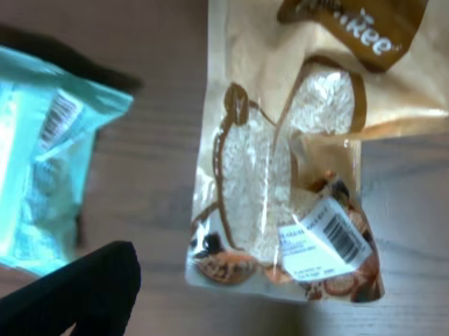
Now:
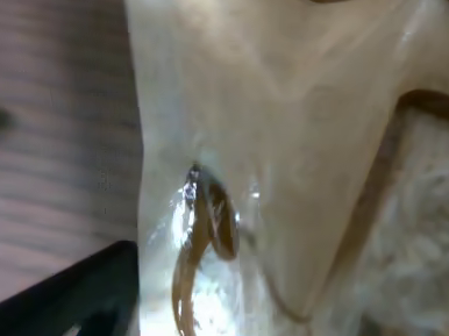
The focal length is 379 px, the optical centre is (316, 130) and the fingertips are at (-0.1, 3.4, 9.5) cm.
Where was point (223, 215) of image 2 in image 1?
[243, 104]
